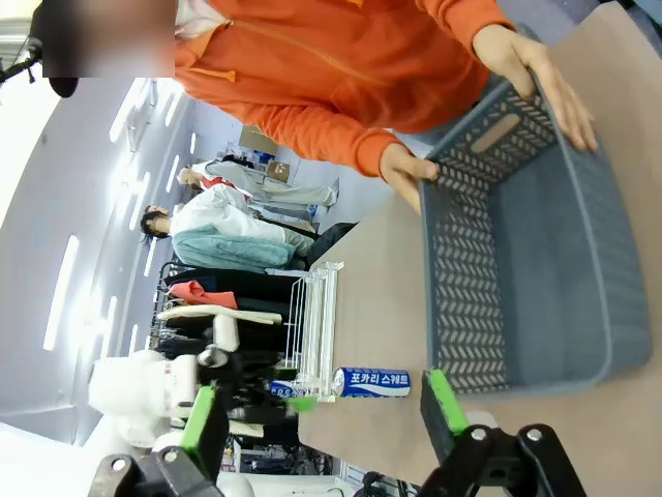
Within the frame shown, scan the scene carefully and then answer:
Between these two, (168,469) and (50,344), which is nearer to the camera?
(168,469)

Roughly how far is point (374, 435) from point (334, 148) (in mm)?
557

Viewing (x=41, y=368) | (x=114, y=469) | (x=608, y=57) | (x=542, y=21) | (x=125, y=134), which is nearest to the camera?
(x=114, y=469)

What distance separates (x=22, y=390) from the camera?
217.2cm

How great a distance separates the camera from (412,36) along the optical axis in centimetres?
52.1

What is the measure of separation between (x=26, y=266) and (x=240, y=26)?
294.6 cm

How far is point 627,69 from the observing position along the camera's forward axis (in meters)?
0.299

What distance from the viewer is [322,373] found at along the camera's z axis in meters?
1.017

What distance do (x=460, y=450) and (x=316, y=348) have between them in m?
1.032

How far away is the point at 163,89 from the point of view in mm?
4582

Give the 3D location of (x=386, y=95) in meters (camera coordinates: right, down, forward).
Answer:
(0.096, -0.282, 0.616)

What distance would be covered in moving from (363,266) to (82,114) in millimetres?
3310

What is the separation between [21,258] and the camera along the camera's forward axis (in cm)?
221.0

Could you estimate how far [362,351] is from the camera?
84.0 cm

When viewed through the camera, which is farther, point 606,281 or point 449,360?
point 449,360

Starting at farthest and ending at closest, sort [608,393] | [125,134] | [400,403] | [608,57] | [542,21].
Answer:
1. [125,134]
2. [542,21]
3. [400,403]
4. [608,57]
5. [608,393]

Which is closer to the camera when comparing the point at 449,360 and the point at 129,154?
the point at 449,360

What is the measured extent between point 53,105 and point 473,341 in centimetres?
333.5

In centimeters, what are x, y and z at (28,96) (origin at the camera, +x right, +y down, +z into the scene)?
(-225.7, -118.3, 193.5)

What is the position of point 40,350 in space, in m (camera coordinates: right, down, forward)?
(-2.540, 0.825, 2.493)

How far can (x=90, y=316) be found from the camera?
11.184 ft

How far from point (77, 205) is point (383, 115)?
11.334 feet

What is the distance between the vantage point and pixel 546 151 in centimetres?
42.7
